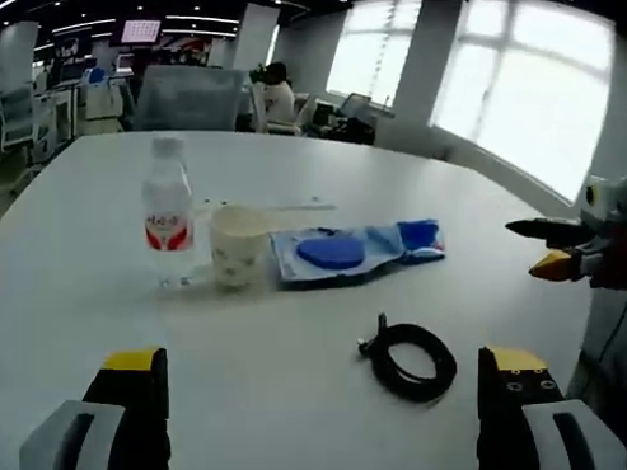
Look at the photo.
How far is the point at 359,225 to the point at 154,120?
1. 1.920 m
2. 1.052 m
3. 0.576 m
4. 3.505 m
2
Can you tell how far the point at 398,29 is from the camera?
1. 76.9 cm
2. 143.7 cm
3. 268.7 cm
3
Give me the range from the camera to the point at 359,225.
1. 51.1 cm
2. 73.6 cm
1
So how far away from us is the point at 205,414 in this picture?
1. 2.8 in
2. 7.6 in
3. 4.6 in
2
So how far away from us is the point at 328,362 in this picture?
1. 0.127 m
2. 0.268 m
2
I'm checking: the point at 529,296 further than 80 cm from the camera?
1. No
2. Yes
1
